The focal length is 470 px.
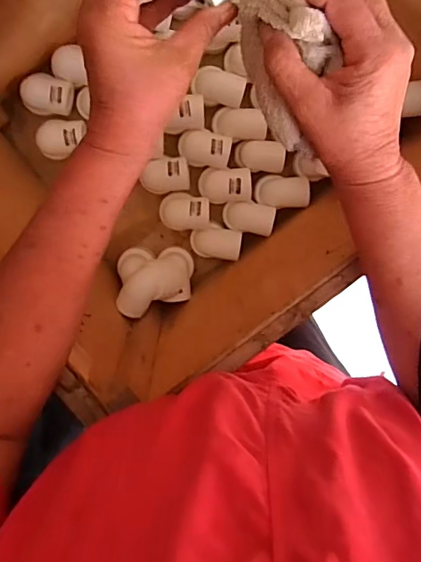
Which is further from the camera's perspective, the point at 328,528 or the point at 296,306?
the point at 296,306

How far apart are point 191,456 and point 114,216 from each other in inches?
5.77

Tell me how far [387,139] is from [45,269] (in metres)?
0.222

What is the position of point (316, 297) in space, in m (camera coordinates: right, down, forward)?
(0.079, 0.011, 0.353)

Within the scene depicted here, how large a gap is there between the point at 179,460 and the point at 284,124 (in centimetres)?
20.5

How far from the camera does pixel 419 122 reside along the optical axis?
17.97 inches

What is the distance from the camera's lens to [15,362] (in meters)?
0.294

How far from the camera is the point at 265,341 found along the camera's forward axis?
1.181 feet

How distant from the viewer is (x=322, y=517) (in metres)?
0.211

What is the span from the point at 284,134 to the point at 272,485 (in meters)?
0.204

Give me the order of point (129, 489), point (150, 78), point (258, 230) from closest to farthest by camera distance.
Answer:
1. point (129, 489)
2. point (150, 78)
3. point (258, 230)

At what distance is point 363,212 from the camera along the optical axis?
299mm

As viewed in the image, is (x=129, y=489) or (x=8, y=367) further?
(x=8, y=367)

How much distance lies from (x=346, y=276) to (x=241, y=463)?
0.170 meters

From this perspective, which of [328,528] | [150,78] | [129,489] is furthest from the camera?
[150,78]

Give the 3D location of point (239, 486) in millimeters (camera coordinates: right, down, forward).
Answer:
(13, 91, 224)

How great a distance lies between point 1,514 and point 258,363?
20.8cm

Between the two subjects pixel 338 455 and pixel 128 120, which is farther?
pixel 128 120

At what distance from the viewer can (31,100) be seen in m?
0.471

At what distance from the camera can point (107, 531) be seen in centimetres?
21.4

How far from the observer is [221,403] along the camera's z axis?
277mm

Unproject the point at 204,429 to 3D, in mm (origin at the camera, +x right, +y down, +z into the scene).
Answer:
(-3, 75, 251)

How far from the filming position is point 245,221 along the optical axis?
1.764 feet
